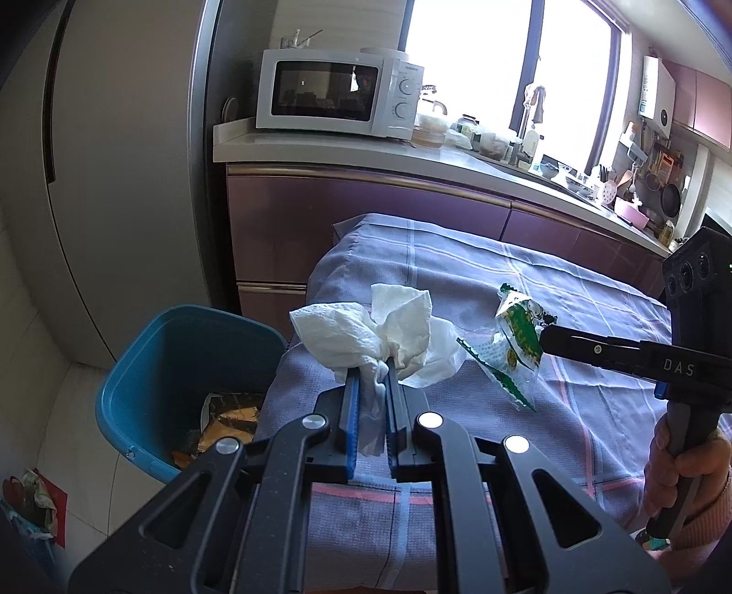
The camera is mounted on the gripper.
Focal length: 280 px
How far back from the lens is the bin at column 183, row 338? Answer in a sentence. The distance from the camera to the bin at column 183, row 338 is 29.9 cm.
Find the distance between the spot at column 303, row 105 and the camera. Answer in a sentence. The camera is separated from the spot at column 303, row 105 by 61.5 cm.
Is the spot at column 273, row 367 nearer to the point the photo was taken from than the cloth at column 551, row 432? No.
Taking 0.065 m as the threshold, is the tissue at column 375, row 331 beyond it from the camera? Yes.
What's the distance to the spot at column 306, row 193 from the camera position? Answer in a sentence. The camera sees the spot at column 306, row 193 at a depth of 58.3 cm.
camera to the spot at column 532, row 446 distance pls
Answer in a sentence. The depth of the spot at column 532, row 446 is 6.1 cm.
